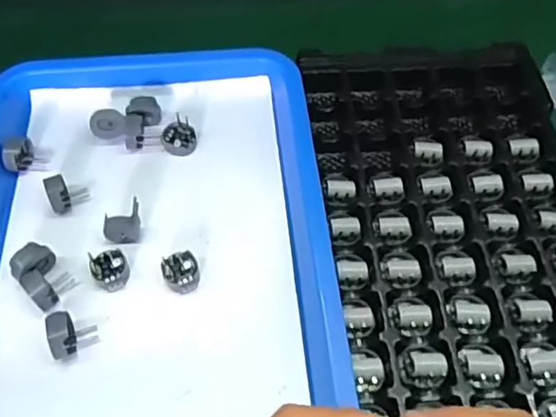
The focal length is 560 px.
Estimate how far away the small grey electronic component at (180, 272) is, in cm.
39.4
